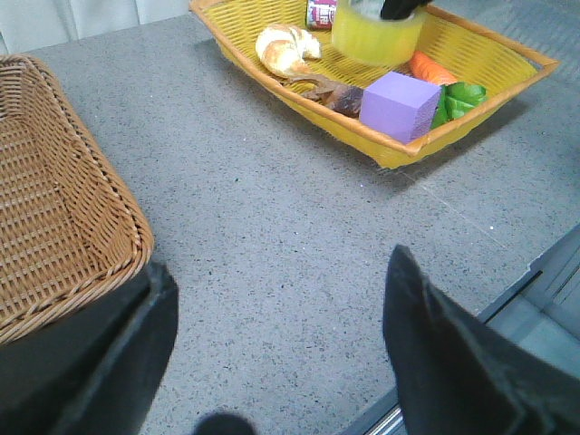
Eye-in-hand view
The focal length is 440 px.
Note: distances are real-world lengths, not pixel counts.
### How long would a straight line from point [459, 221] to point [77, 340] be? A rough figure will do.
Approximately 0.41 meters.

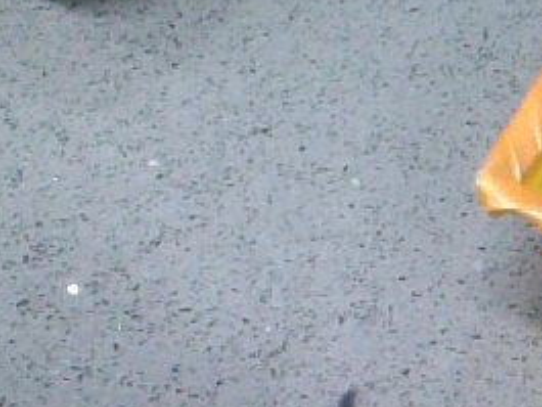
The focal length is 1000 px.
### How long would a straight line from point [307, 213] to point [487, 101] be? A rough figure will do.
Approximately 0.09 meters.

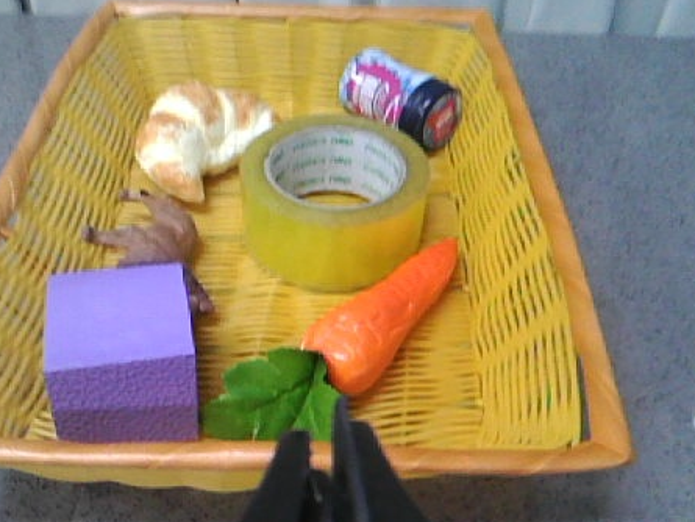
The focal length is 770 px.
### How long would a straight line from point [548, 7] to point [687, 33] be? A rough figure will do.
Approximately 0.13 meters.

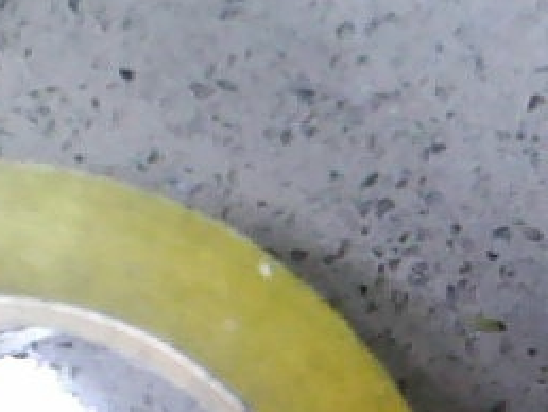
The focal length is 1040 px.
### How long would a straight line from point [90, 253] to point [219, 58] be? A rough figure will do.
Approximately 0.06 meters.

